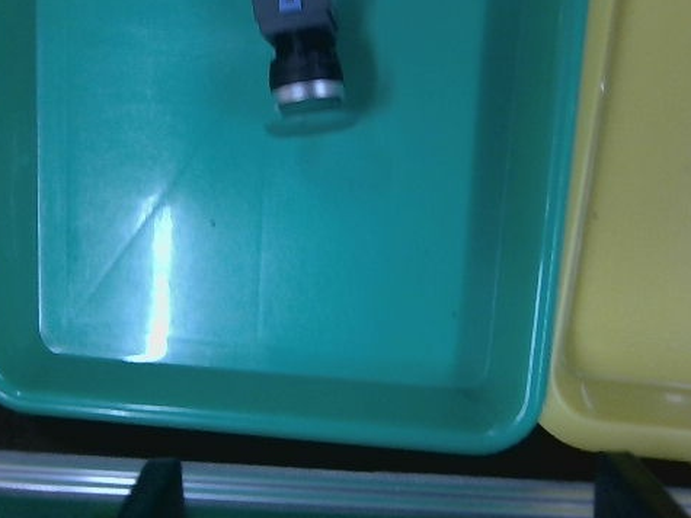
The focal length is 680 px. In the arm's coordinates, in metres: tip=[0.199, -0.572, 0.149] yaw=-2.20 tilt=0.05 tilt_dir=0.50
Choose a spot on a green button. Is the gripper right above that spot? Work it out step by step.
Green button: pixel (294, 16)
Going straight down, the gripper lands at: (378, 325)
Error right in the picture ≈ -0.029 m
Error up in the picture ≈ 0.128 m
Picture right, in the arm's axes = (cos(yaw), sin(yaw)) = (cos(-2.20), sin(-2.20)) = (-0.589, -0.808)
Picture up, in the arm's axes = (-sin(yaw), cos(yaw)) = (0.808, -0.589)
Move = error right × picture right + error up × picture up = -0.029 × (-0.589, -0.808) + 0.128 × (0.808, -0.589) = (0.121, -0.052) m
Target = tip + move = (0.199, -0.572) + (0.121, -0.052) = (0.320, -0.624) m
Length of the move = √(0.121² + (-0.052)²) = 0.132 m
Lined up (within 0.02 m)? 0.132 ≥ 0.02, so no
